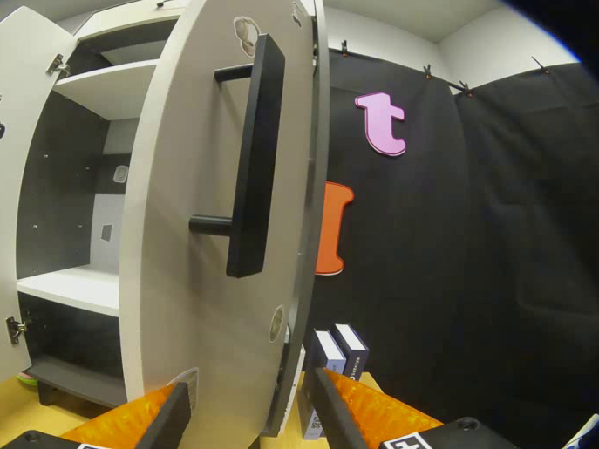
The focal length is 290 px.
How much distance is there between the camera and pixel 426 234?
0.892 m

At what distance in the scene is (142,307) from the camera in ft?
0.361

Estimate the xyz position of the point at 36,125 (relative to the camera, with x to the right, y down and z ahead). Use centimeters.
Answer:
(-47.7, -25.1, 32.7)

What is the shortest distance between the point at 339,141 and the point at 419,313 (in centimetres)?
69.9

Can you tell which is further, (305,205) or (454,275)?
(454,275)

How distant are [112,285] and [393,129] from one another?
0.995 meters

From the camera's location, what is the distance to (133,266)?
11.0 cm

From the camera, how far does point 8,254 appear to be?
0.287 m

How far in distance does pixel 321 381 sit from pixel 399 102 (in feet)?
3.590

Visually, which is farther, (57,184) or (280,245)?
(57,184)

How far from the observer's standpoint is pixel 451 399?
727 millimetres

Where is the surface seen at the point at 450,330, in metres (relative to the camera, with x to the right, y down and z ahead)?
(0.575, 0.402, 0.853)

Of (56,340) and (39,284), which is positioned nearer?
(39,284)

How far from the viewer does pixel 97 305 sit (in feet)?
1.045

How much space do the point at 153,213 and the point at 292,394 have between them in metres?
0.523

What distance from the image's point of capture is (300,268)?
0.353 metres

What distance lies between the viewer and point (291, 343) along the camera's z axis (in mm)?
347

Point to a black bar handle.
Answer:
(254, 159)
